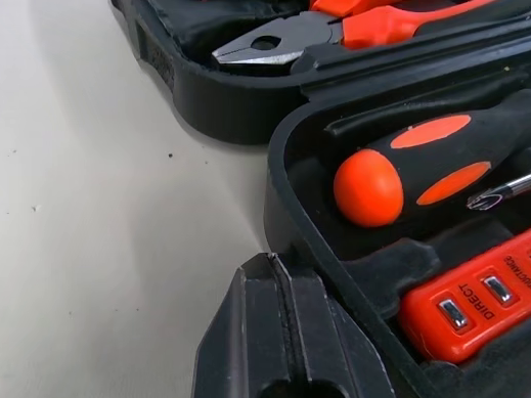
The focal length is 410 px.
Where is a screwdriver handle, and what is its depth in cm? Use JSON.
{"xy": [412, 169], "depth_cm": 10.8}
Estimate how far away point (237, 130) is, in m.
0.14
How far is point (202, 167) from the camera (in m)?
0.14
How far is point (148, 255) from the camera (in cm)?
11.7
